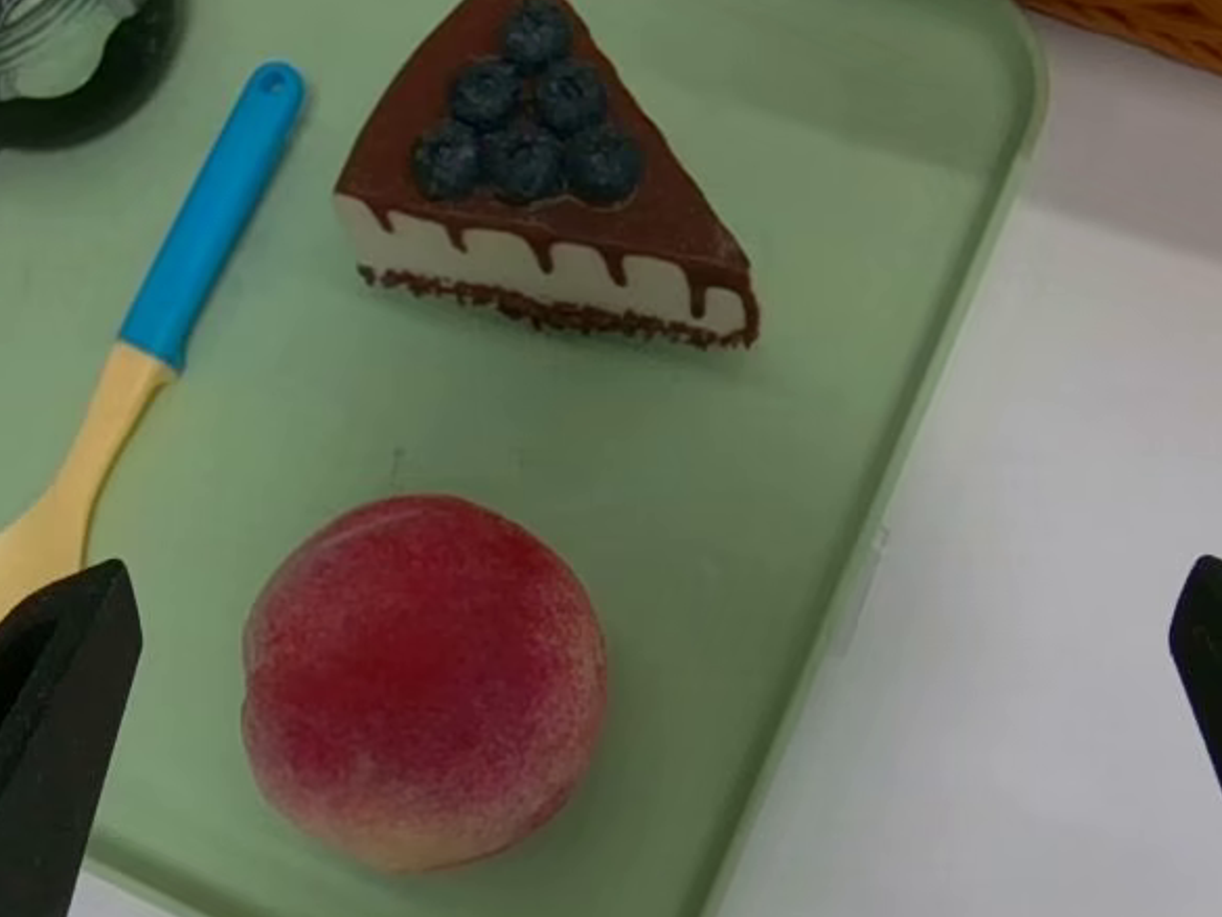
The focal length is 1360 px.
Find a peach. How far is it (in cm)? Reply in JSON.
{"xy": [425, 650], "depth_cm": 23.8}
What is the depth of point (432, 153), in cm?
27.9
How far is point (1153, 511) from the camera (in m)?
0.29
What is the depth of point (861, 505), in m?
0.30
